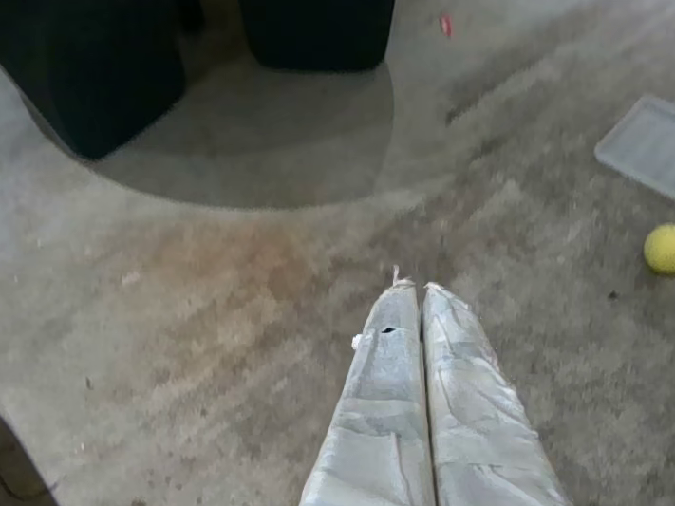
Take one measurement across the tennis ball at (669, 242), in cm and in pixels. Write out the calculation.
Real size ≈ 6.8 cm
Edge pixels: (669, 224), (669, 273)
Size in the image = 273 - 224 = 49 px
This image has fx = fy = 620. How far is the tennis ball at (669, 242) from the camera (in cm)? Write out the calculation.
Distance = focal length · real size / size in the image = 620 · 6.8 / 49 = 86.0 cm
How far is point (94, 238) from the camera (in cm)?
94.5
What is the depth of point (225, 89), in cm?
111.4
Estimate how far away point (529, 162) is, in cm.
99.1
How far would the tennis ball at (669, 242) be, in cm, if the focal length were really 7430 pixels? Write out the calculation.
Distance = focal length · real size / size in the image = 7430 · 6.8 / 49 = 1031.1 cm
